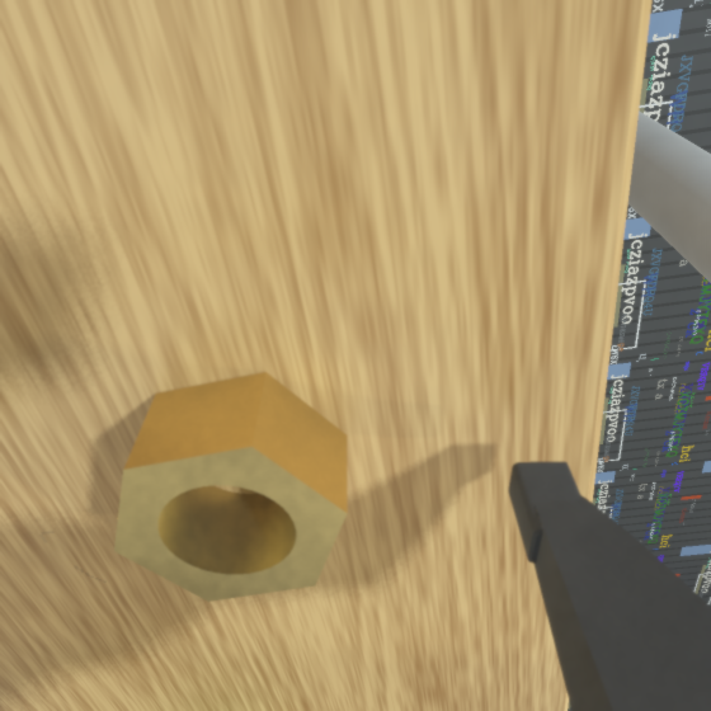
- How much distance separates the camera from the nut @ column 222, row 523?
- approximately 124 millimeters
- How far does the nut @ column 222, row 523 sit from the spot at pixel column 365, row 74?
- approximately 89 millimeters
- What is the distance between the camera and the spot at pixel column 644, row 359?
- approximately 1222 millimeters
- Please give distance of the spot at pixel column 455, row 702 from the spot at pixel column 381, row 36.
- approximately 188 millimeters
